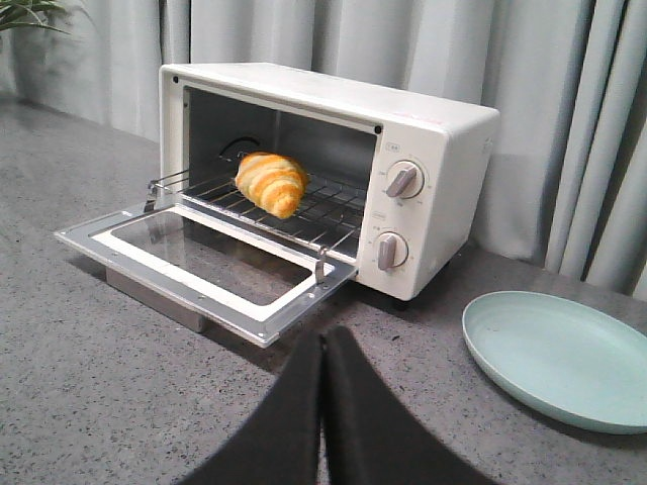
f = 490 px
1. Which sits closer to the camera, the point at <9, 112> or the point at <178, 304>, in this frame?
The point at <178, 304>
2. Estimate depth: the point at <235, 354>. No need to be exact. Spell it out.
Forty-four centimetres
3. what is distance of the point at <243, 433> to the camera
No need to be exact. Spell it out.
Seven centimetres
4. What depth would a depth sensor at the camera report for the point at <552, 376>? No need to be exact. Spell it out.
Forty-seven centimetres
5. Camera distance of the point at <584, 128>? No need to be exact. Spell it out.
Sixty-two centimetres
